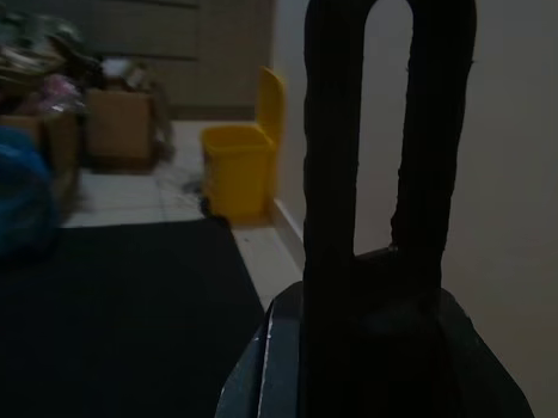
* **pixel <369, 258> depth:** 7 cm
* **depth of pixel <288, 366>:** 7 cm
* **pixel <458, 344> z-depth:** 8 cm
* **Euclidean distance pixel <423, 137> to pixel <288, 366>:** 4 cm
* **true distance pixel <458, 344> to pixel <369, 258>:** 2 cm
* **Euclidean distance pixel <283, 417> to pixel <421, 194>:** 4 cm
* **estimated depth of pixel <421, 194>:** 7 cm
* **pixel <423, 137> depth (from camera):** 7 cm
